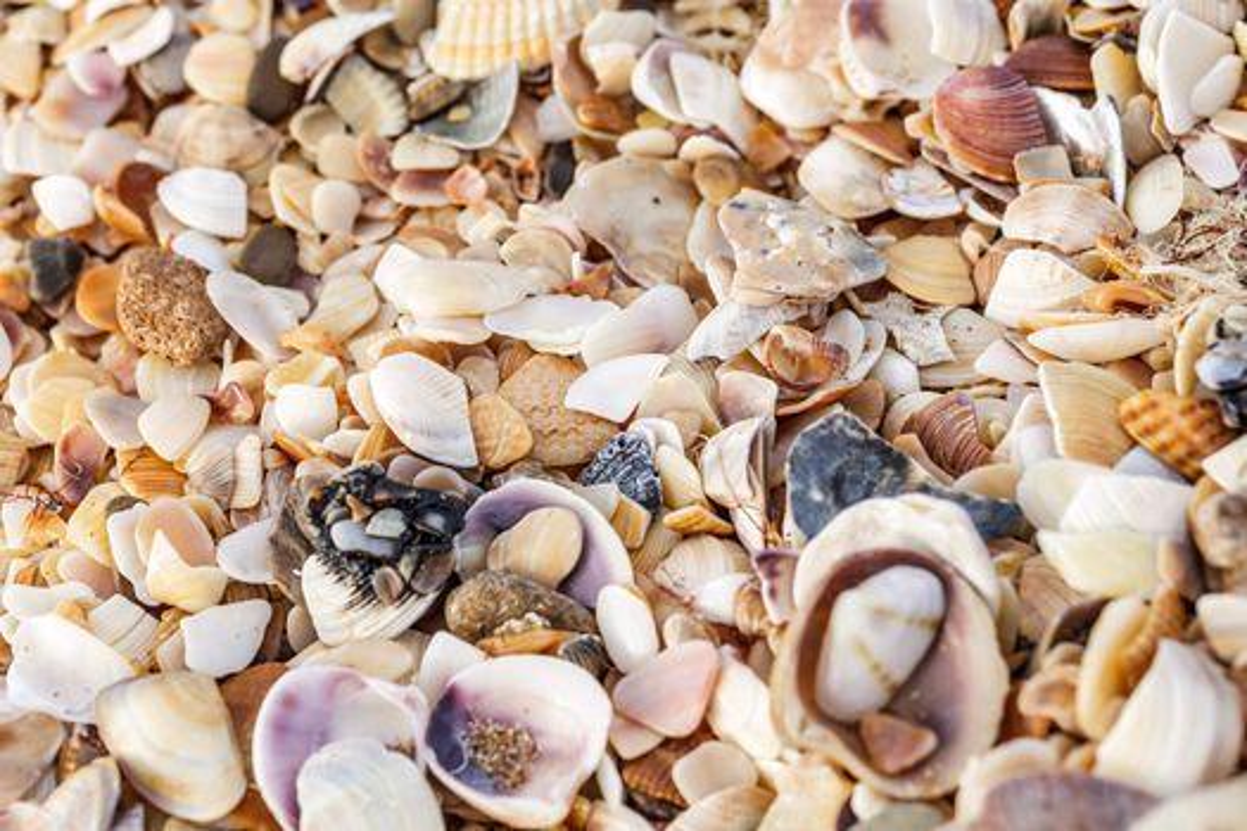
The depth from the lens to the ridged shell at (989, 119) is 11.5 inches.
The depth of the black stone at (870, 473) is 9.8 inches.
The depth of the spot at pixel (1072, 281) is 10.8 inches.
